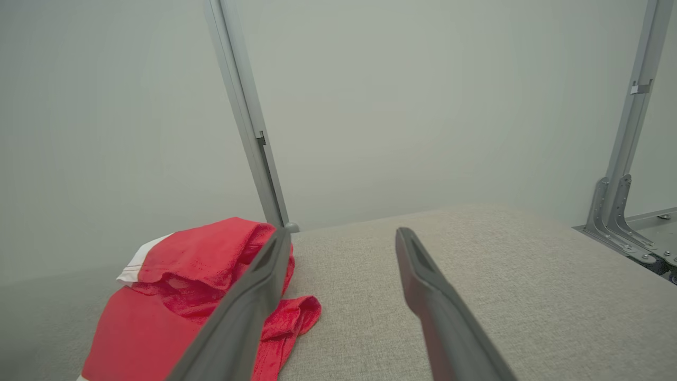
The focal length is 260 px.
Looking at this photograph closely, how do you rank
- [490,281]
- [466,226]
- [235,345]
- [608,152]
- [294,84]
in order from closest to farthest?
[235,345] < [490,281] < [466,226] < [294,84] < [608,152]

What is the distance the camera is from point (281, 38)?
0.571 meters

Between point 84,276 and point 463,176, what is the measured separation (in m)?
0.847

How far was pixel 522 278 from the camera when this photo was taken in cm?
26.4

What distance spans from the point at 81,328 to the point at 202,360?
1.136 ft

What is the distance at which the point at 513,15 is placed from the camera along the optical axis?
57.5cm

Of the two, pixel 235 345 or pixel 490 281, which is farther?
pixel 490 281

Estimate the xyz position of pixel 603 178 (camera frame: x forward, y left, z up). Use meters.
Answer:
(0.752, -0.794, 0.102)

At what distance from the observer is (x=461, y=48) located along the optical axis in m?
0.599

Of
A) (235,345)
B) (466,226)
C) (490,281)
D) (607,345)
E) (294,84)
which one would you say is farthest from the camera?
(294,84)

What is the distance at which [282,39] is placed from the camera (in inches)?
22.52

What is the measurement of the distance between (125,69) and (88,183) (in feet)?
1.045

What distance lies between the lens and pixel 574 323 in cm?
21.1

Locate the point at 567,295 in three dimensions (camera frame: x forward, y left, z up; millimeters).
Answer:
(239, -215, -78)

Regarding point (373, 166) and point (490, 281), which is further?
point (373, 166)

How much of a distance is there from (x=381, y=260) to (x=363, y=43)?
51.5cm

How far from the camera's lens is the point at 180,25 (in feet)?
1.787

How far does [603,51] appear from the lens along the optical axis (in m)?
0.611

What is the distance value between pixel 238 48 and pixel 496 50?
598 mm

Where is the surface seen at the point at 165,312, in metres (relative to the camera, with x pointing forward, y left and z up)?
(0.224, 0.151, -0.087)

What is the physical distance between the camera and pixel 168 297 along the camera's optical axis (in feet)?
0.781

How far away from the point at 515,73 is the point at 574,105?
0.652 feet

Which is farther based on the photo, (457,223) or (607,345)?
(457,223)
